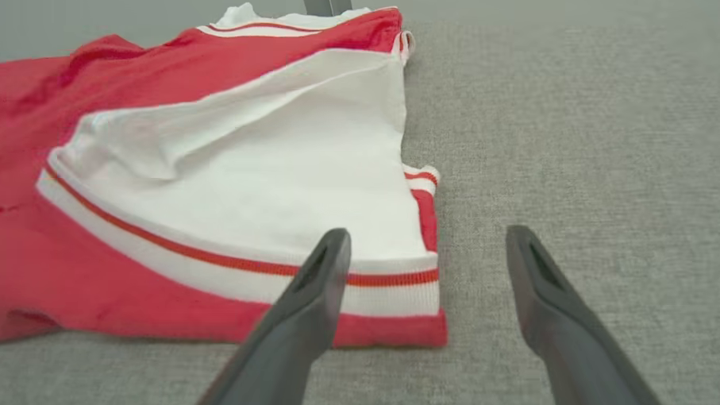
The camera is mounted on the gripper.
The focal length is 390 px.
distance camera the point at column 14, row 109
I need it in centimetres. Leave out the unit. 27.4
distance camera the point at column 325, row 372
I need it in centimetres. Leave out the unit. 12.4
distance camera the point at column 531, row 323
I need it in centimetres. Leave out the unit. 7.9
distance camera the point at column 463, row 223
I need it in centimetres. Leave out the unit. 15.1
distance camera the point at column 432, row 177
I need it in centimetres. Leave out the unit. 16.0
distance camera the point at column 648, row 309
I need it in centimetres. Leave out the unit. 11.3
